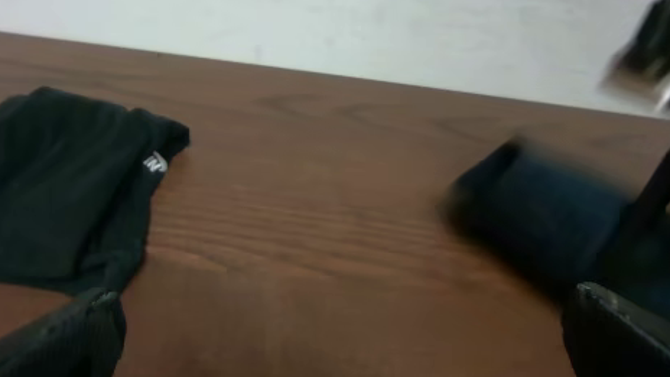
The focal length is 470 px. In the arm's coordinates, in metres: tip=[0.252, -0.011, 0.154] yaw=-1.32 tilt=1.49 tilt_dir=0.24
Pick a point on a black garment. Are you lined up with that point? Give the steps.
Black garment: at (22, 208)
Spot straight below the gripper: below the image
Gap right in the image ≈ -0.185 m
Gap up in the image ≈ 0.171 m
Image right, in the arm's axes = (cos(yaw), sin(yaw)) = (cos(-1.32), sin(-1.32)) = (0.248, -0.969)
Image up, in the arm's axes = (-sin(yaw), cos(yaw)) = (0.969, 0.248)
Move = gap right × image right + gap up × image up = -0.185 × (0.248, -0.969) + 0.171 × (0.969, 0.248) = (0.120, 0.222) m
Goal = tip + move = (0.252, -0.011) + (0.120, 0.222) = (0.372, 0.211) m
Length of the move = √(0.120² + 0.222²) = 0.252 m
Lined up (within 0.02 m)? 0.252 ≥ 0.02, so no
